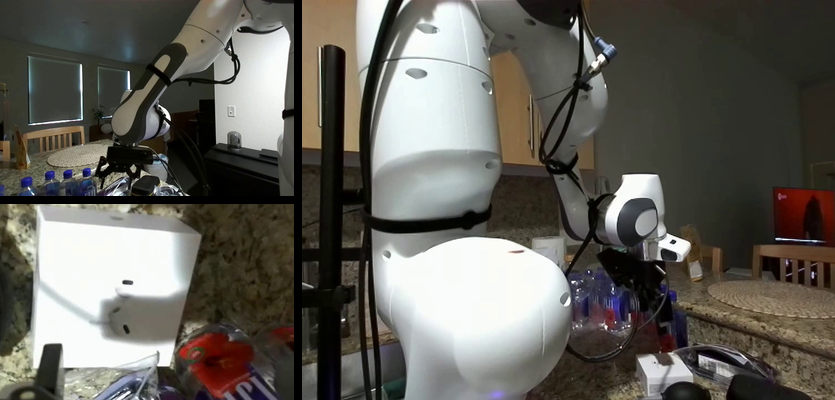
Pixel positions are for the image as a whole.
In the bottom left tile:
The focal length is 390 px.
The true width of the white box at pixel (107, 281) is one hundred three millimetres.
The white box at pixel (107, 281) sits two hundred forty-nine millimetres from the camera.
